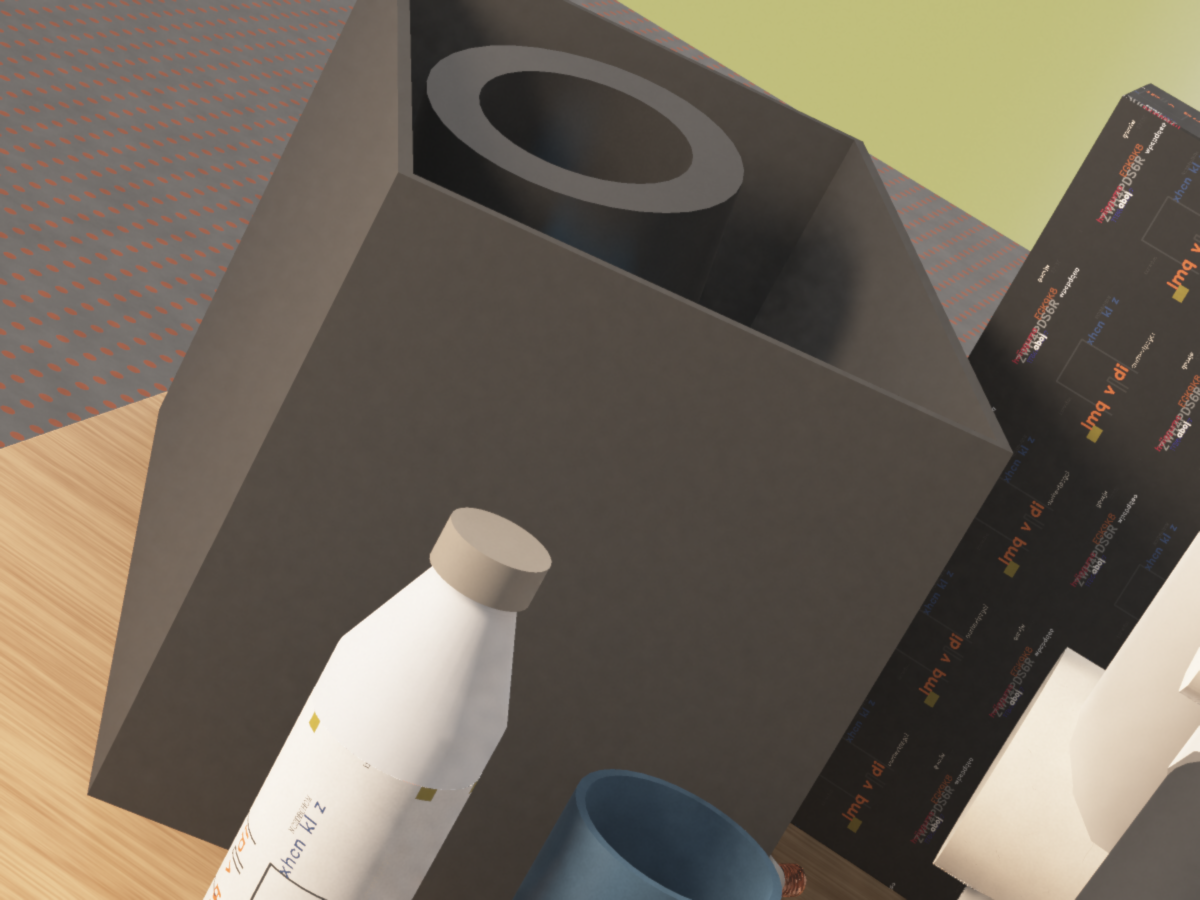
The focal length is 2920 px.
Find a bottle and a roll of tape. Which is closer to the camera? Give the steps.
Bottle: pixel (393, 729), depth: about 77.4 cm
Roll of tape: pixel (586, 140), depth: about 103.5 cm
Comparison: 77.4 < 103.5
Closer: bottle
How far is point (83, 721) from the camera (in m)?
0.921
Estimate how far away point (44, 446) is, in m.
1.080
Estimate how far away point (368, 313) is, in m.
0.828
